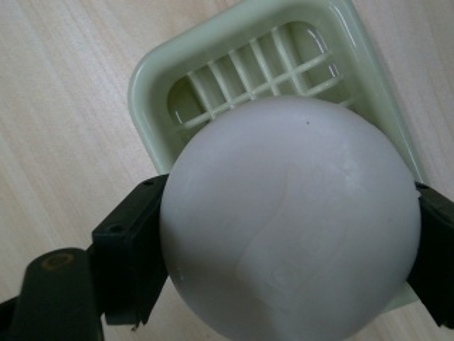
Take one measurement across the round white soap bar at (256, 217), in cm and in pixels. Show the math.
True span: about 6.2 cm
Edges: (162, 216), (419, 220)
Span in the image = sqrt((419 - 162)^2 + (220 - 216)^2) = 257 px
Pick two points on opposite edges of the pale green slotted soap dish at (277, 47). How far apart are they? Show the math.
True span: about 8.6 cm
Edges: (131, 82), (390, 91)
Span in the image = sqrt((390 - 131)^2 + (91 - 82)^2) = 259 px
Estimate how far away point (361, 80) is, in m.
0.10
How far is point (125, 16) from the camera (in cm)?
13.3
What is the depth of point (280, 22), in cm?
10.1
